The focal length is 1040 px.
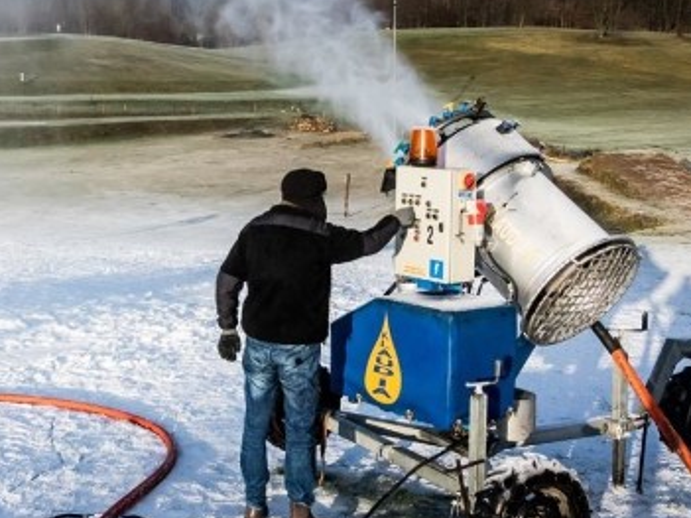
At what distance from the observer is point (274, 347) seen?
21.4 ft

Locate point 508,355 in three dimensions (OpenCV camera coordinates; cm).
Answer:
(99, 59, 679)

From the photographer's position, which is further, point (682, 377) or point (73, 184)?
point (73, 184)

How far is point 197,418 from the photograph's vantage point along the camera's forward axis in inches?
358

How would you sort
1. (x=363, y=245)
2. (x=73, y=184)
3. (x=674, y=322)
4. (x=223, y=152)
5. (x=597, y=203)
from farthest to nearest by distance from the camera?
(x=223, y=152)
(x=73, y=184)
(x=597, y=203)
(x=674, y=322)
(x=363, y=245)

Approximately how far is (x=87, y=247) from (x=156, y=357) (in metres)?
8.75

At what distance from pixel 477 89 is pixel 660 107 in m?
13.1

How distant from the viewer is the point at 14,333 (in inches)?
465

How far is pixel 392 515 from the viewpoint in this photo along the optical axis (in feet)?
23.8

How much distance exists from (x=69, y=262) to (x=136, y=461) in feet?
30.4

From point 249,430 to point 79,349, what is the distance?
16.4 feet

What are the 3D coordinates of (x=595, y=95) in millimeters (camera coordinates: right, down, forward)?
(16811, -11332, 74117)

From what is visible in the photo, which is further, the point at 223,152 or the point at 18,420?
the point at 223,152

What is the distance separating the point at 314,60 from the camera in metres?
13.4

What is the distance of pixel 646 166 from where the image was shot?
27.0 m

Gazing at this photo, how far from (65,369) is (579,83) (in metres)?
73.7

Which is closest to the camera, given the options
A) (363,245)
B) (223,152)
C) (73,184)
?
(363,245)

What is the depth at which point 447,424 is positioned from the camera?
6576 millimetres

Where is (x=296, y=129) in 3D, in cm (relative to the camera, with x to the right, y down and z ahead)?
(-228, -592, 4714)

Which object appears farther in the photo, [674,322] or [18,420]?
[674,322]

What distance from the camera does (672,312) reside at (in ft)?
46.9

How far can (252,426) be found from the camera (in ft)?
22.1

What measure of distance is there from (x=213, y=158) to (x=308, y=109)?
1993cm
